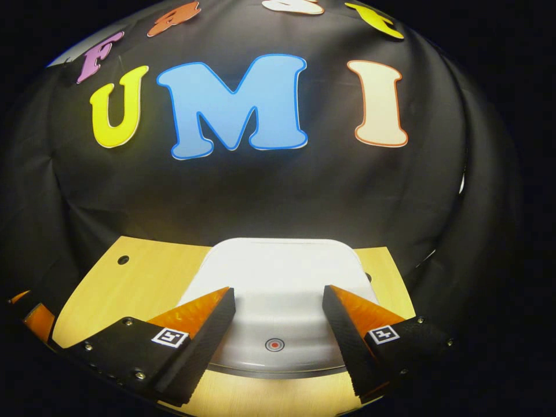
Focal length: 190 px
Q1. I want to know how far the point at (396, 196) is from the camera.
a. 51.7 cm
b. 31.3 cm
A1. a

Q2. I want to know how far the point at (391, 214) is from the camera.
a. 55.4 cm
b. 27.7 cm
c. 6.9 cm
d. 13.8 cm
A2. a

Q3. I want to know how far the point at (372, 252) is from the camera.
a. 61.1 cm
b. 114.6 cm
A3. a

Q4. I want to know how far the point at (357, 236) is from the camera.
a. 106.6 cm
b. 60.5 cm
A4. b

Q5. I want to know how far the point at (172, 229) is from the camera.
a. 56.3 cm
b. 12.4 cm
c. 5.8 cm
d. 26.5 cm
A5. a

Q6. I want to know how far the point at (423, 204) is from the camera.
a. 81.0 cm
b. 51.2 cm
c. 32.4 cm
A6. b

